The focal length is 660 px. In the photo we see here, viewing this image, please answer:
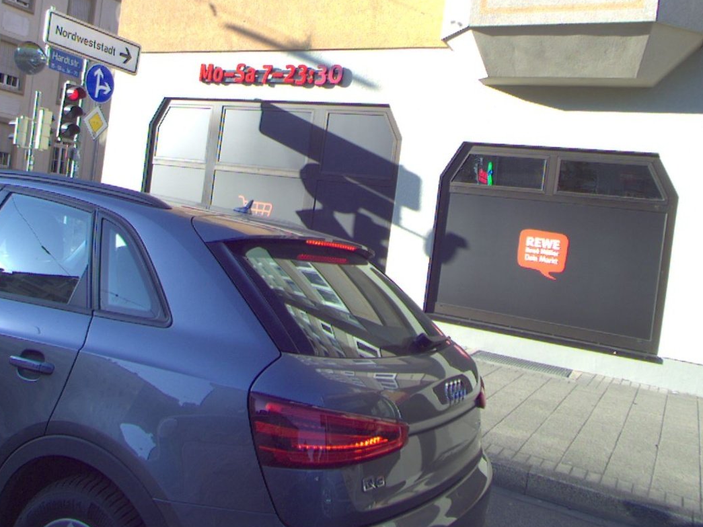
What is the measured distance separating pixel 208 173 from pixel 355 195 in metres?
2.85

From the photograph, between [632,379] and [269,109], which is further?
[269,109]

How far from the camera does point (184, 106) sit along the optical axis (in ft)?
38.0

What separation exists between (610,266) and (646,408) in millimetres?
2057

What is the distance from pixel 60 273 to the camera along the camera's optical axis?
2881 millimetres

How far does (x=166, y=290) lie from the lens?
10.6 ft

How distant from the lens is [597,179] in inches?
369

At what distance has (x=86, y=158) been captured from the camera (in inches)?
1241

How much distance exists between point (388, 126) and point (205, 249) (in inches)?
322

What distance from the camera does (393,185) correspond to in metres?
9.96

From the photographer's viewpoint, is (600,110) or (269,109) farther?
(269,109)

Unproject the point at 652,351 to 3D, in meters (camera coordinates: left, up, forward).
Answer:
(-3.67, -1.02, 8.57)

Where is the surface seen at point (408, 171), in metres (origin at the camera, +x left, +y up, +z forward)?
(-0.80, 1.31, 9.78)

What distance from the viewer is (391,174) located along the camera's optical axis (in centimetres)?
996

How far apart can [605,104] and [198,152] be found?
258 inches

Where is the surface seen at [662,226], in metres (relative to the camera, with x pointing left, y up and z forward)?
(-3.80, 0.45, 8.52)

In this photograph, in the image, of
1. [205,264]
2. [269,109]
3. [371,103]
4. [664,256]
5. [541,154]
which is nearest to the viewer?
[205,264]

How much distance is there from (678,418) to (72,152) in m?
30.3

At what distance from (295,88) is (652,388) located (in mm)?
6498

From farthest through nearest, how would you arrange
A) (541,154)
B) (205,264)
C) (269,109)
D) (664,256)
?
(269,109) > (541,154) > (664,256) > (205,264)

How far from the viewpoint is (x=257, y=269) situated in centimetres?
230

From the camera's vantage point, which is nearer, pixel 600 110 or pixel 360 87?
pixel 600 110

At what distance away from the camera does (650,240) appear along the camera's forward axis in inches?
338
